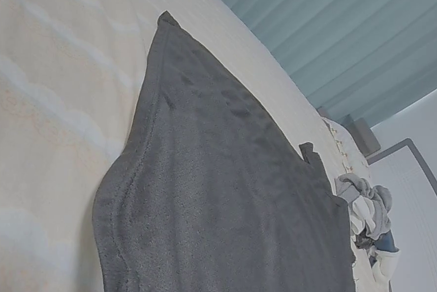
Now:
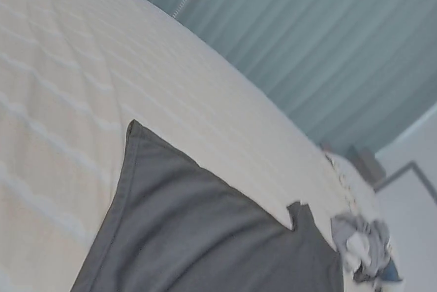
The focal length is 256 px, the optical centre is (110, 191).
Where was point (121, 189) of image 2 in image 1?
[146, 94]
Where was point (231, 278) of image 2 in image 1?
[267, 221]
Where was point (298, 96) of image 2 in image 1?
[300, 58]
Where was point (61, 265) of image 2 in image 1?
[71, 181]
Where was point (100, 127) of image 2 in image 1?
[114, 27]
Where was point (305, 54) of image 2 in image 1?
[311, 15]
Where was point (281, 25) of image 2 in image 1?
out of view
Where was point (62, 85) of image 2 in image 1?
out of view
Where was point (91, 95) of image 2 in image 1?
out of view
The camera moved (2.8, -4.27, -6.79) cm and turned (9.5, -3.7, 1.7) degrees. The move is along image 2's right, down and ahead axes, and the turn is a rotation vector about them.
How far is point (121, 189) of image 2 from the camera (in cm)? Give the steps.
Match in image 1: (146, 94)
Lens distortion: small
Without the rotation = (146, 94) rotated by (-9.5, 3.7, -1.7) degrees = (159, 138)
Shift in y = 138 - 189 = -51 px
Pixels from centre = 138 - 191 = -53 px
Depth = (focal length * move down - pixels from centre * move ahead) / shift = (256 * (-4.27) - (-53) * (-6.79)) / (-51) = (-1093.12 - 359.87) / (-51) = -1452.99 / (-51) = 28.5 cm
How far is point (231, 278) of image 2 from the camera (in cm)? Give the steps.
Match in image 1: (267, 221)
Lens distortion: too large to triangulate
Depth: about 28.0 cm
